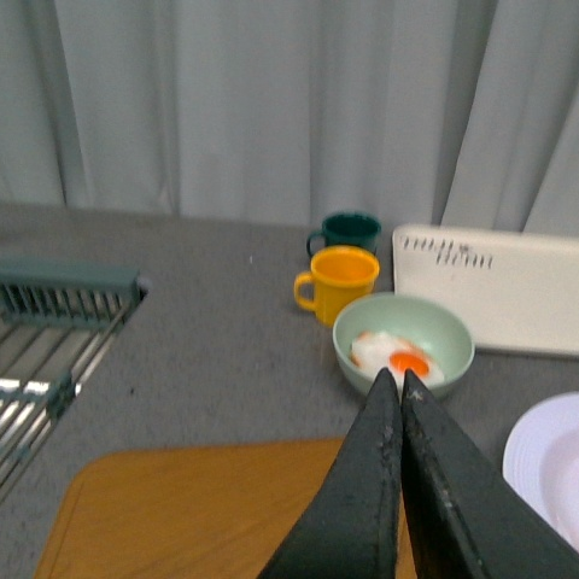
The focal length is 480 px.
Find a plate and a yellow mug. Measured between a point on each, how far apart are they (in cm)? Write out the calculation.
Plate: pixel (575, 449), depth ~ 41.3 cm
Yellow mug: pixel (334, 286), depth ~ 51.9 cm
Offset in the image plane ~ 25.5 cm
Depth offset = 51.9 - 41.3 = 10.6 cm
Total distance = sqrt(offset in the image plane**2 + depth offset**2) = sqrt(25.5**2 + 10.6**2) = 27.6 cm
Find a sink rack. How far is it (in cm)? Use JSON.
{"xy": [41, 322], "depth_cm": 63.0}
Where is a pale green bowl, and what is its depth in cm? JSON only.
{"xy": [420, 320], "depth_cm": 51.2}
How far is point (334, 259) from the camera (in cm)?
56.8
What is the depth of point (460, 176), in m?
0.691
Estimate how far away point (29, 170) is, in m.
0.751
